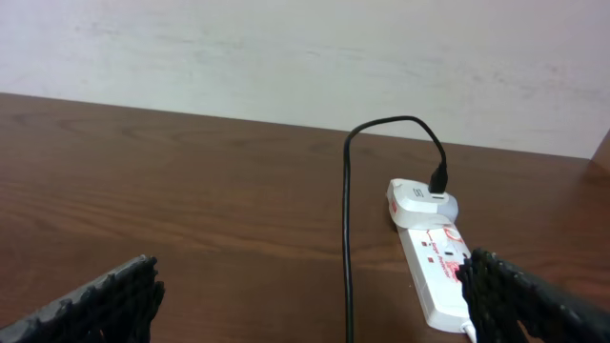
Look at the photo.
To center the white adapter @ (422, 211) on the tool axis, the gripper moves 12.7 centimeters right and 10.6 centimeters down.
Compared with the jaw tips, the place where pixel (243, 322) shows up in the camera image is lower.
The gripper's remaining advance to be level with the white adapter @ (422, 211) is 21.1 centimeters.
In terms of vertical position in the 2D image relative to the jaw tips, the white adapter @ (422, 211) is further up.
